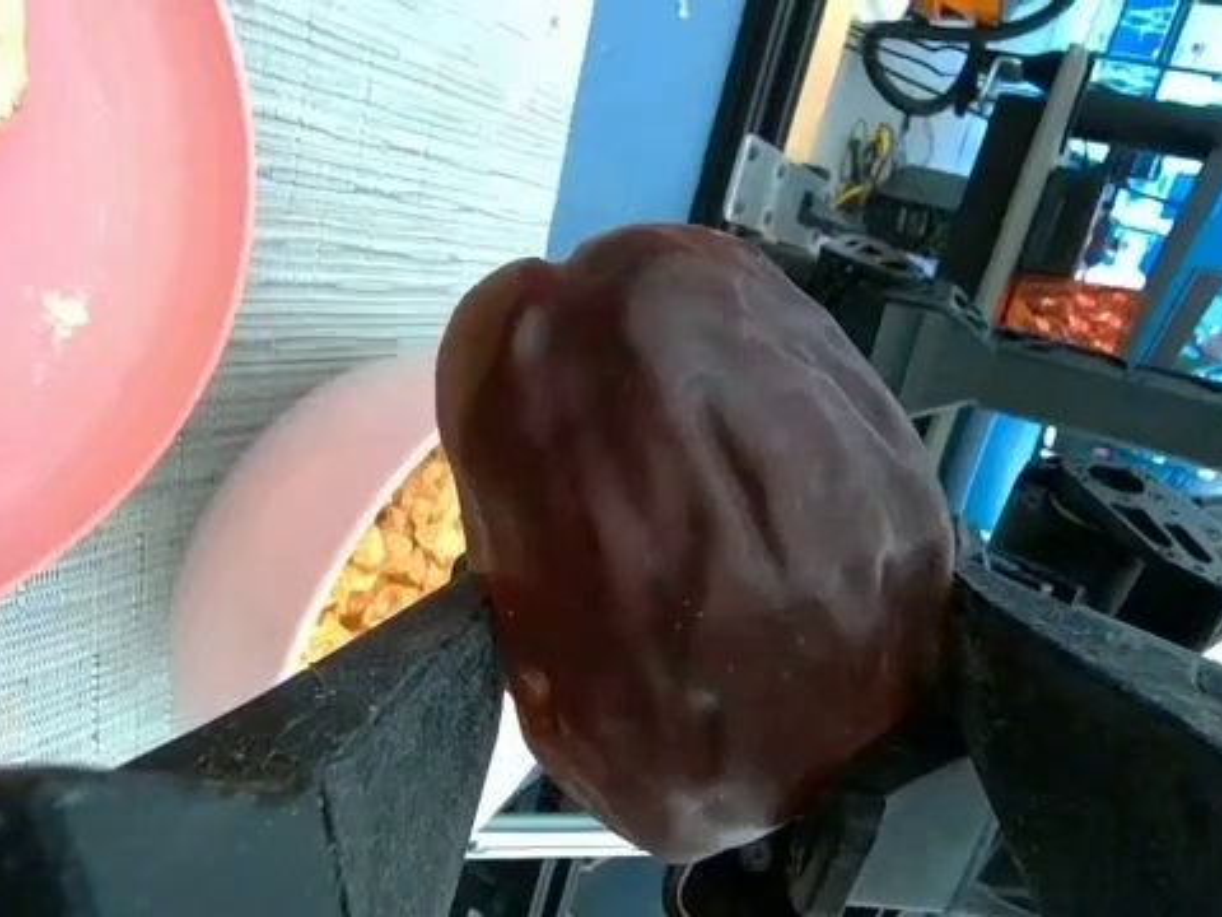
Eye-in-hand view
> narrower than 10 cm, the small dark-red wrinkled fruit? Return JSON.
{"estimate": true}
